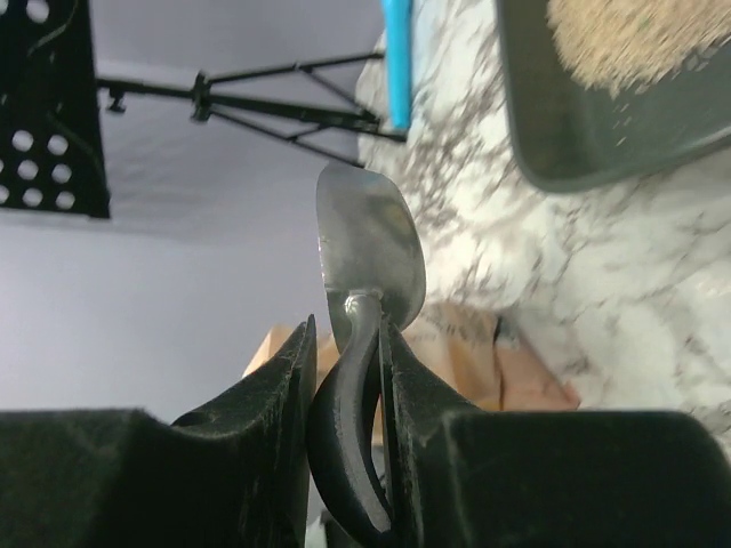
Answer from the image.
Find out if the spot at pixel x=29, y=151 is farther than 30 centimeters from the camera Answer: yes
